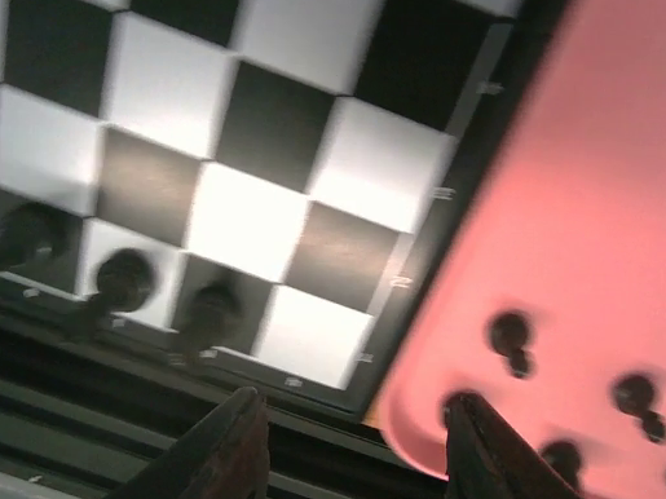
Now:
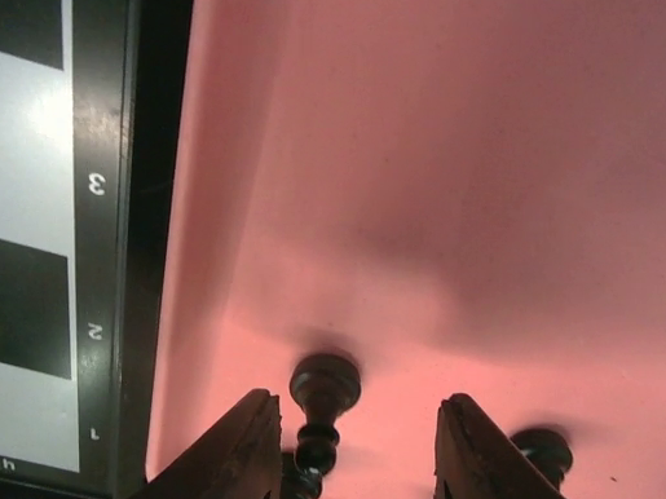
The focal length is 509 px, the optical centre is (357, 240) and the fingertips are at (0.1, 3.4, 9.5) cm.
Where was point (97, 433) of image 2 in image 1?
[372, 358]
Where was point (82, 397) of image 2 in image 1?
[376, 330]
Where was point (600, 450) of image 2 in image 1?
out of view
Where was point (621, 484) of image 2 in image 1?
out of view
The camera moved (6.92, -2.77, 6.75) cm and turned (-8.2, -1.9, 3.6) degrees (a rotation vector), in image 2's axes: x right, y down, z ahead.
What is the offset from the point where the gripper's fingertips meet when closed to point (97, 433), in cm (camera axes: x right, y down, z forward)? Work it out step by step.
Same point in image 1: (372, 358)
Lens distortion: small
Without the rotation = (372, 358) rotated by (8.2, 1.9, -3.6) degrees = (393, 282)
Disparity in x = 393 − 97 = 296 px
Pixels from centre = 393 − 357 = 36 px
Depth = (focal length × move right − pixels from centre × move ahead) / disparity = (509 × 6.92 − 36 × 6.75) / 296 = (3522.28 − 243) / 296 = 3279.28 / 296 = 11.1 cm
Right of the camera ≈ -5.8 cm
Down from the camera ≈ 4.3 cm
Offset = (right, down, depth) − fingertips = (-5.8, 4.3, 11.1) − (0.1, 3.4, 9.5) = (-5.9, 0.9, 1.6) cm
Is that point where the fingertips would close? no
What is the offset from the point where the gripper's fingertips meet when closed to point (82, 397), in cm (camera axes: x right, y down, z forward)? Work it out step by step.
Same point in image 1: (376, 330)
Lens distortion: small
Without the rotation = (376, 330) rotated by (8.2, 1.9, -3.6) degrees = (396, 255)
Disparity in x = 396 − 82 = 314 px
Pixels from centre = 396 − 357 = 39 px
Depth = (focal length × move right − pixels from centre × move ahead) / disparity = (509 × 6.92 − 39 × 6.75) / 314 = (3522.28 − 263.25) / 314 = 3259.03 / 314 = 10.4 cm
Right of the camera = (x − centre x) × depth / focal length = (82 − 357) × 10.4 / 509 = -5.6 cm
Down from the camera = (y − centre y) × depth / focal length = (397 − 240) × 10.4 / 509 = 3.2 cm
Offset = (right, down, depth) − fingertips = (-5.6, 3.2, 10.4) − (0.1, 3.4, 9.5) = (-5.7, -0.2, 0.9) cm
Is that point where the fingertips would close? no
